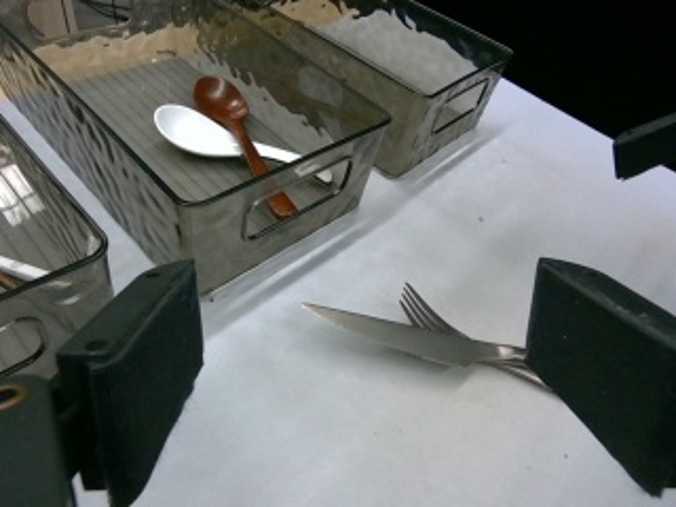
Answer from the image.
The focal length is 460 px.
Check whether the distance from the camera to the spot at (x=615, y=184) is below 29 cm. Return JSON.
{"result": false}
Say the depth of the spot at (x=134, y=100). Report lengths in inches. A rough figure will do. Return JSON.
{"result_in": 15}
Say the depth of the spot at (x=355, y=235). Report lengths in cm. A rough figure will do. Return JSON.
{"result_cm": 32}
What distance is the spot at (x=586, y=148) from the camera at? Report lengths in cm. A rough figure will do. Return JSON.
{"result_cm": 48}
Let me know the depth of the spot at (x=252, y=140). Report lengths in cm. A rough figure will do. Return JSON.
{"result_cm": 37}
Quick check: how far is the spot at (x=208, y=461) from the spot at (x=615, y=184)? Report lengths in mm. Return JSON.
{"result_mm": 435}
